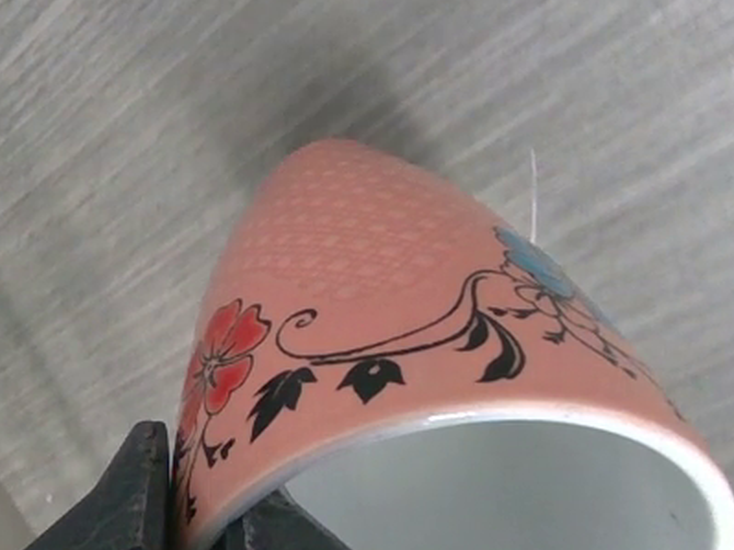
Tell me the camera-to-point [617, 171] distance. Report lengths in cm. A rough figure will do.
The range from the camera to point [617, 171] is 22 cm.
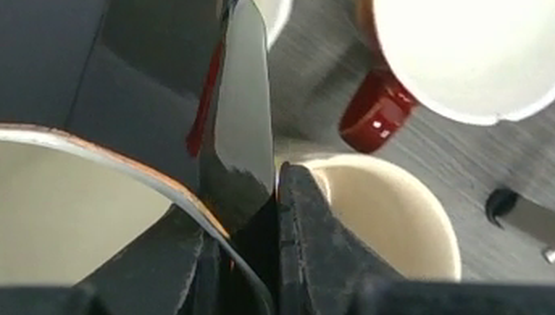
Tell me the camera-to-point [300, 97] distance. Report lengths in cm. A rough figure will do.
The range from the camera to point [300, 97] is 39 cm.
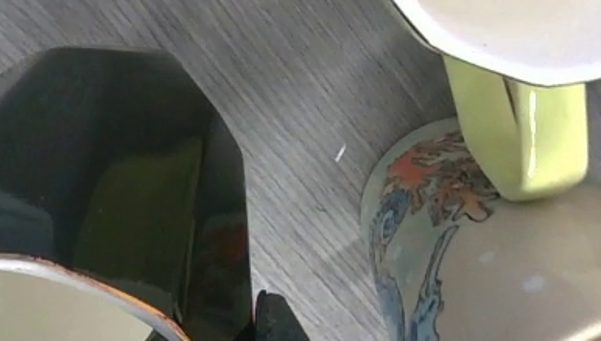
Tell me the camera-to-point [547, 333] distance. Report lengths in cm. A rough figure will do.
The range from the camera to point [547, 333] is 13 cm.
